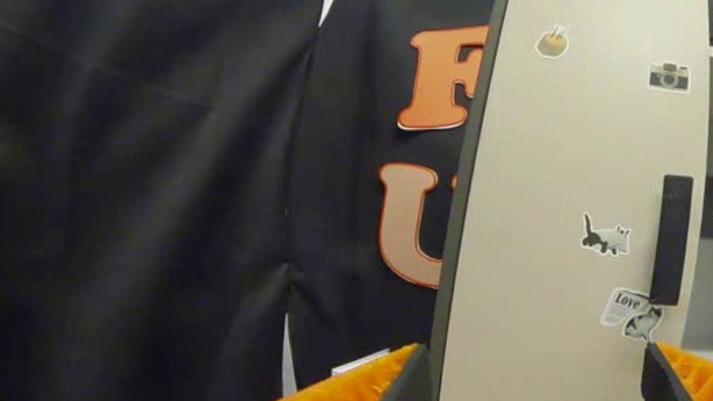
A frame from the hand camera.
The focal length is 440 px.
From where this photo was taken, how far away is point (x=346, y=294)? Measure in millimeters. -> 1196 millimeters
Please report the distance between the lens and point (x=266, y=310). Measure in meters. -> 1.115 meters
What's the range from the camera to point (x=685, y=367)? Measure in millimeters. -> 104 millimeters
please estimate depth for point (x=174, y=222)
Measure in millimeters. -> 868 millimeters
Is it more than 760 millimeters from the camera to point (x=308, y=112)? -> Yes
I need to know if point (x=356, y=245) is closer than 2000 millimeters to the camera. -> Yes
